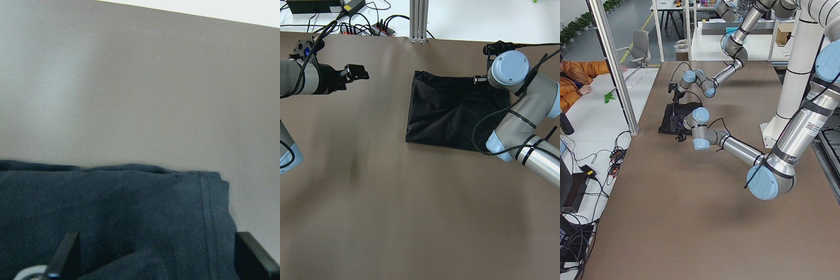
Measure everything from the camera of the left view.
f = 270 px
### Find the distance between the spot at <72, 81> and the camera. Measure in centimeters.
Depth: 25.5cm.

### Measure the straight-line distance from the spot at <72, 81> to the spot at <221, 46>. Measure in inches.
Approximately 6.9in.

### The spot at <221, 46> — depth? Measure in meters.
Depth: 0.310m.

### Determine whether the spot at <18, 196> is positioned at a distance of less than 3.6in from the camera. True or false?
False

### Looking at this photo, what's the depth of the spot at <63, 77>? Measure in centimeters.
25.6cm, roughly.

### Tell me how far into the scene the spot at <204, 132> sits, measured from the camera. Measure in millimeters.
About 251mm.

